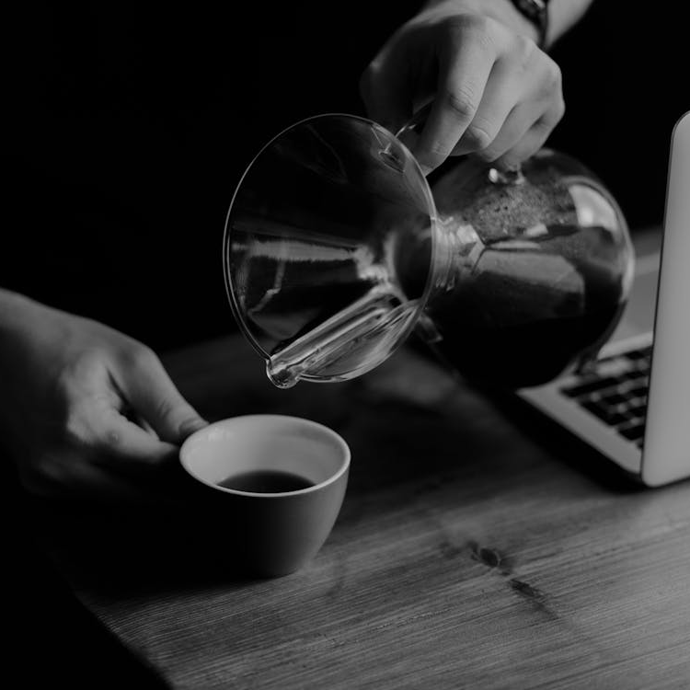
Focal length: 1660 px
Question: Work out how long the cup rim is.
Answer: 8.6 cm

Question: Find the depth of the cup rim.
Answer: 86.1 cm

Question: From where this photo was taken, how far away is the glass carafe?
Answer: 82.2 cm

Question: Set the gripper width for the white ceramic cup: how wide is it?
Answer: 8.0 cm

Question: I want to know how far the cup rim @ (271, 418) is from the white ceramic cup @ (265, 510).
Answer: 7.6 cm

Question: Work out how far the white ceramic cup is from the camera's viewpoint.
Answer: 79.7 cm

